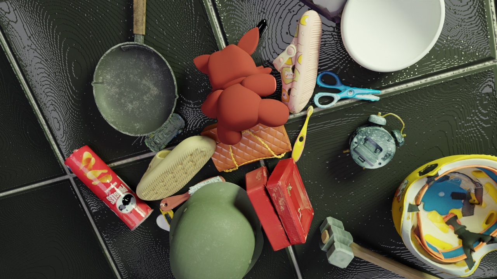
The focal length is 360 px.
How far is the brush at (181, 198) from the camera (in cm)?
84.1
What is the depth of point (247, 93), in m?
0.644
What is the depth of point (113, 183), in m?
0.835
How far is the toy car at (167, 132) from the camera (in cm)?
82.0
